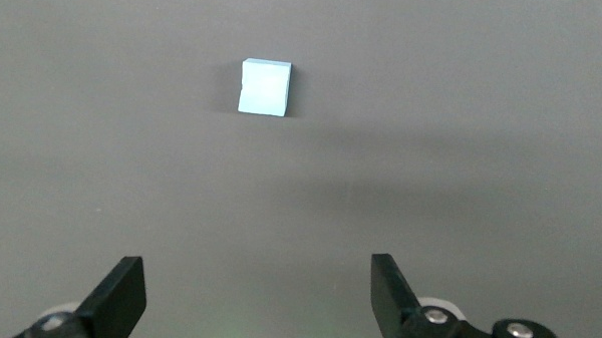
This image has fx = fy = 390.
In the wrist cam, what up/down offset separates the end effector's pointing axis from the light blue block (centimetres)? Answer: Up 10.1 centimeters.
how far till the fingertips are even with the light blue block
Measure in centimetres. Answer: Approx. 31.9 centimeters.
